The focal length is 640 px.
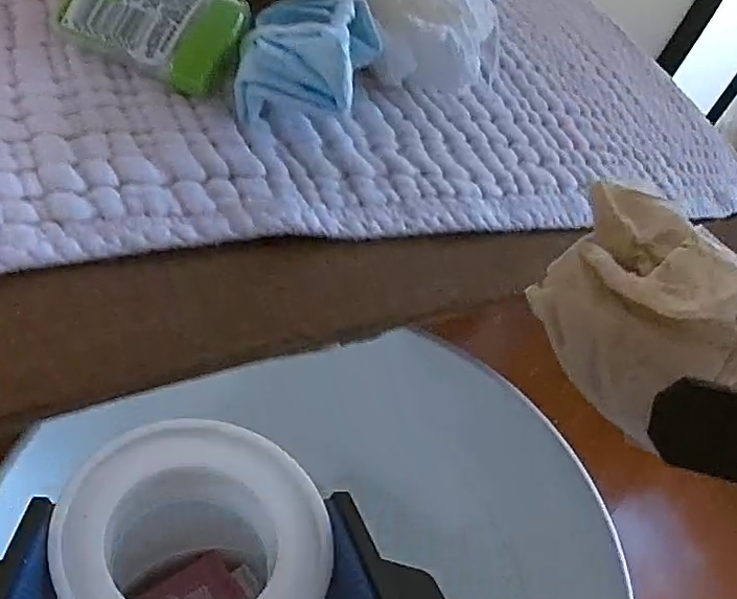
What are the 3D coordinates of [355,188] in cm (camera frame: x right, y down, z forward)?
(-0.3, -3.4, 19.9)

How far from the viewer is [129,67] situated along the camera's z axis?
0.196 metres

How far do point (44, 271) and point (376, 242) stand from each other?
0.097m

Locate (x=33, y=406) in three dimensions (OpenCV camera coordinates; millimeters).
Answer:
(-72, 23, 124)

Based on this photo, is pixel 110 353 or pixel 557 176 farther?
pixel 557 176

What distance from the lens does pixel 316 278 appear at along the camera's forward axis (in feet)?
0.582

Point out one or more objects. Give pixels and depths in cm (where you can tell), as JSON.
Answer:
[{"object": "green packet", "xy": [151, 18], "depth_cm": 18.6}, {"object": "open white bin", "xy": [506, 499]}]

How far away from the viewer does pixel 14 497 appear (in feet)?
0.597

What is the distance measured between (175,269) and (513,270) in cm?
11.4

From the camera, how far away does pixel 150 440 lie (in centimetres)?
11.1

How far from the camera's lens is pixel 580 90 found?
12.93 inches

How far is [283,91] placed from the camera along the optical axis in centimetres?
18.1

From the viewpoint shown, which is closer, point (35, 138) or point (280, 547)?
point (280, 547)

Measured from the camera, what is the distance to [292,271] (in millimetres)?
175

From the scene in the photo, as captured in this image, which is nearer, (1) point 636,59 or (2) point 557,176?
(2) point 557,176

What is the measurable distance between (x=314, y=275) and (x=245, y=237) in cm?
2.2

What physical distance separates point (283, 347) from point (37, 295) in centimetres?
6.3

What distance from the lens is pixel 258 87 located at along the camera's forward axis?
0.182m
